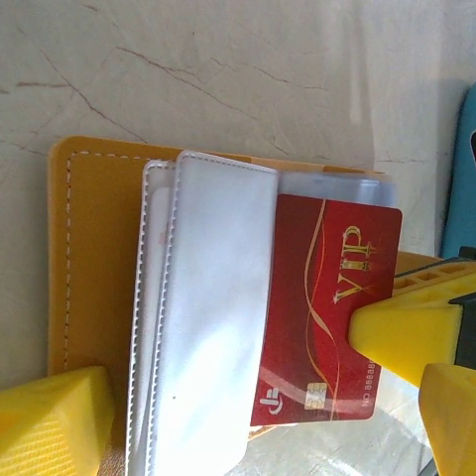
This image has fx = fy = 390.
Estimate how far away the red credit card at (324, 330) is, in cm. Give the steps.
True size: about 8.4 cm
Endpoints: (314, 421), (340, 201)
Apparent size = sqrt((340 - 314)^2 + (421 - 201)^2) = 222 px
Depth = focal length * true size / apparent size = 390 * 8.4 / 222 = 14.8 cm
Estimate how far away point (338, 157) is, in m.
0.167
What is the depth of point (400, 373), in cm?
13.8
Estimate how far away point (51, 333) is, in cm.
8.4
